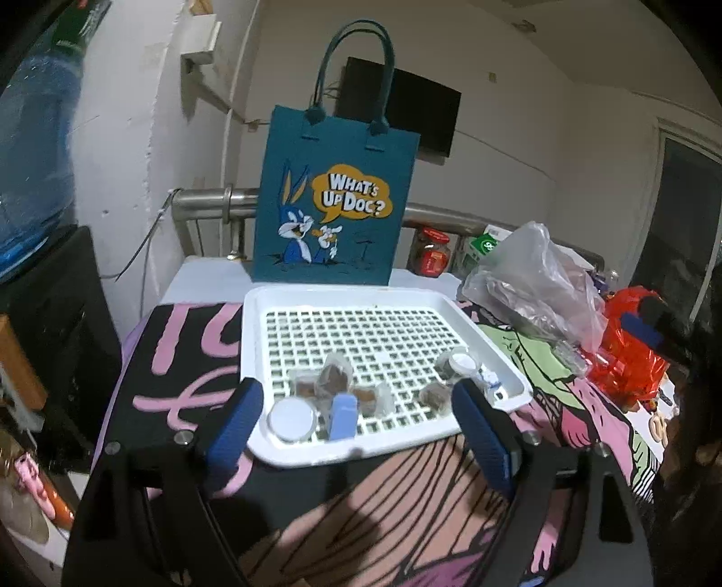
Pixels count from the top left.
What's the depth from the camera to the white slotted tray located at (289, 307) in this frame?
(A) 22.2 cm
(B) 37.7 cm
B
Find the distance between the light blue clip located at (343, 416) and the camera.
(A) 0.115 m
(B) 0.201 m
B
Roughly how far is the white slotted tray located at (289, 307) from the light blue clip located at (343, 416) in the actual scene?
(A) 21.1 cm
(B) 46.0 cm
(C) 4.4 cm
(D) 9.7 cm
A
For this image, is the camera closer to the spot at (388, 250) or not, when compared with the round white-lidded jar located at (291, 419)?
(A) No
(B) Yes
A
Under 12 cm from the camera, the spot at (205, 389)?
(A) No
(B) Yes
A
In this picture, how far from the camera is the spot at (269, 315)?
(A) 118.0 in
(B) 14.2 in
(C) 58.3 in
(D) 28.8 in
B
